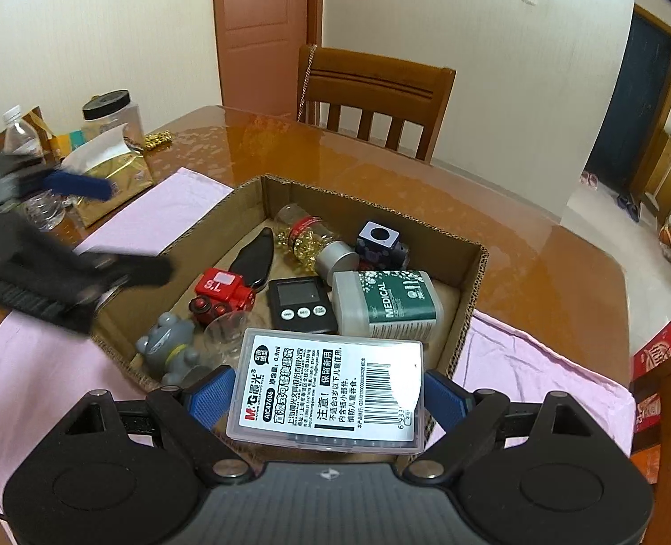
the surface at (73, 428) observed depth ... 6.0 centimeters.
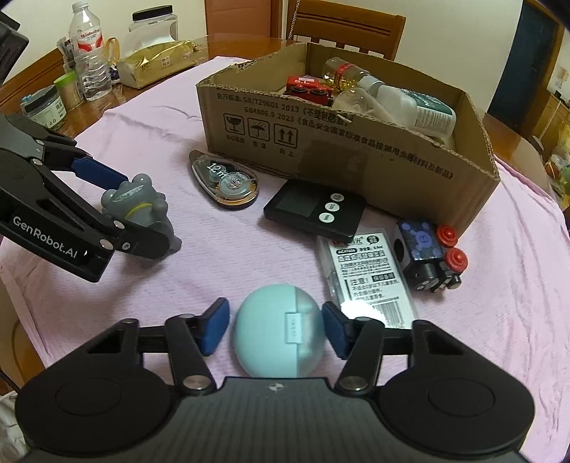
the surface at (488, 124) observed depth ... 36.9 centimeters.
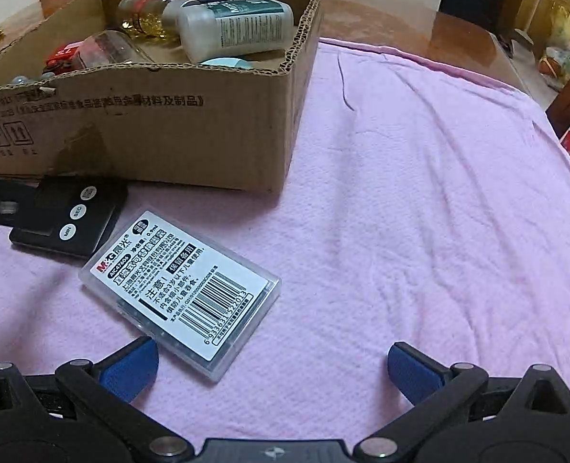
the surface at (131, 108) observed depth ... 15.0 centimeters.
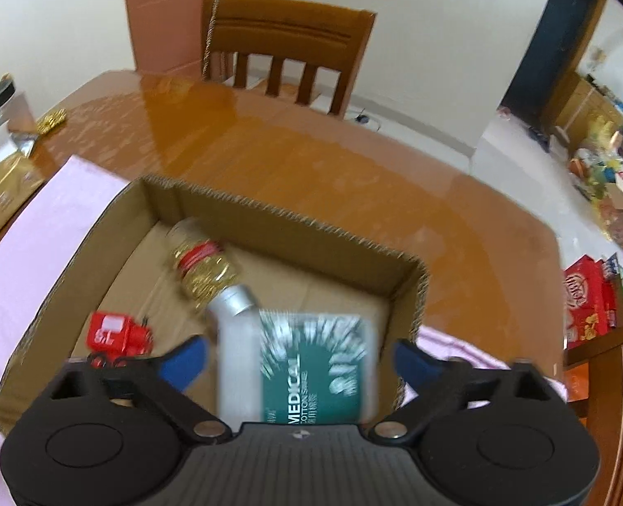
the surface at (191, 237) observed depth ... 21.9 centimeters.
